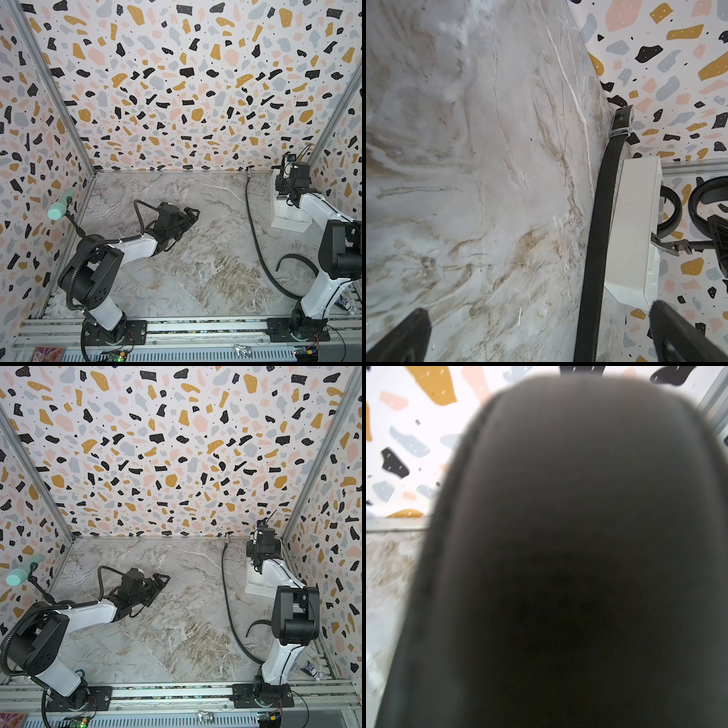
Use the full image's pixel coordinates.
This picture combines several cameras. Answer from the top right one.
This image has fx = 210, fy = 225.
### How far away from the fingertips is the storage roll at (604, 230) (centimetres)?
29.8 centimetres

